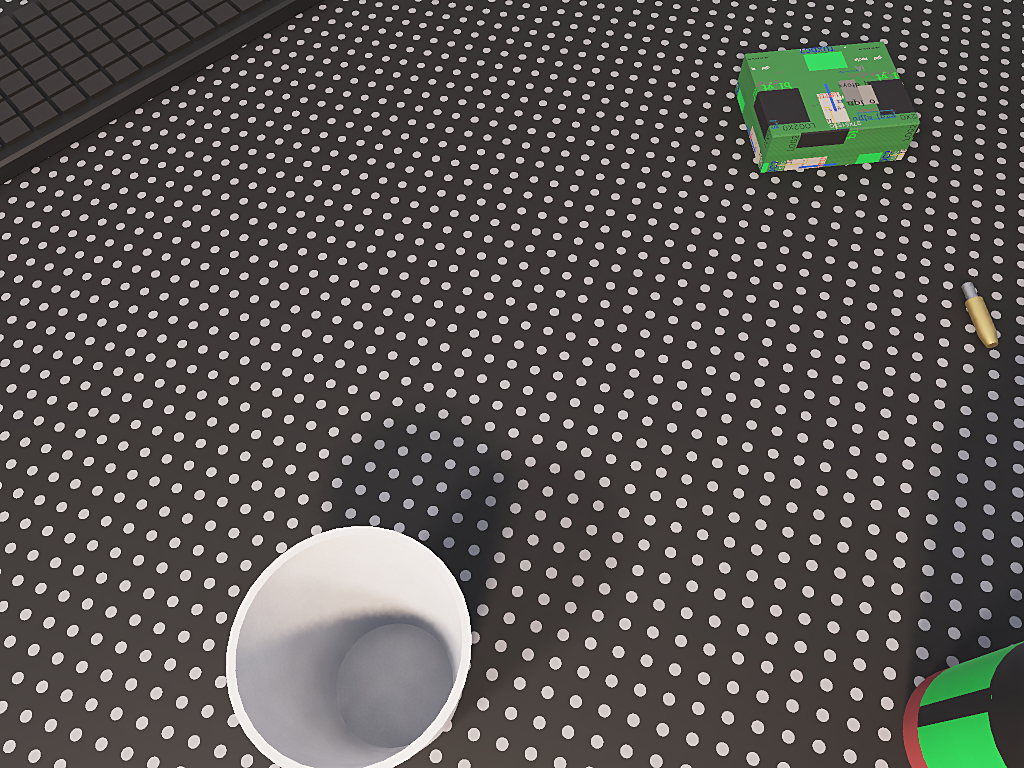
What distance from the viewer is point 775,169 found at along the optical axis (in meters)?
0.472

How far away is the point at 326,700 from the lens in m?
0.328

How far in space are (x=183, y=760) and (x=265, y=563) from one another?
0.086 m

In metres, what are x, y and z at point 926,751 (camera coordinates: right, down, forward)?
(0.160, 0.142, 0.309)

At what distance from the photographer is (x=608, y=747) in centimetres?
33.1

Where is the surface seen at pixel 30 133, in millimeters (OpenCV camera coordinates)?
(-295, -153, 489)

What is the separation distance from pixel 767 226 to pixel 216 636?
0.357 meters

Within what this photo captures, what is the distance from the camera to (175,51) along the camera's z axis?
1.704 ft

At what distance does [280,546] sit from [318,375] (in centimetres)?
9.2

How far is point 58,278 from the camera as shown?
45.5 centimetres

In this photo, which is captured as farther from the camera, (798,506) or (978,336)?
(978,336)

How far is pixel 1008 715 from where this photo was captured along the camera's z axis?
25.4cm

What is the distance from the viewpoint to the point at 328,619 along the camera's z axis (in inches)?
12.62

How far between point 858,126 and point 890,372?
145 mm

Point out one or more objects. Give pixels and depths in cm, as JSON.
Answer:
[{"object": "plug", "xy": [980, 316], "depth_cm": 41.3}, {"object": "cup", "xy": [349, 651], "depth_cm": 34.9}]

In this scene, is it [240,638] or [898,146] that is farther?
[898,146]

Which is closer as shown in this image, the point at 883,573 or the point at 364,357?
the point at 883,573

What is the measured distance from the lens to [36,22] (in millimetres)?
535
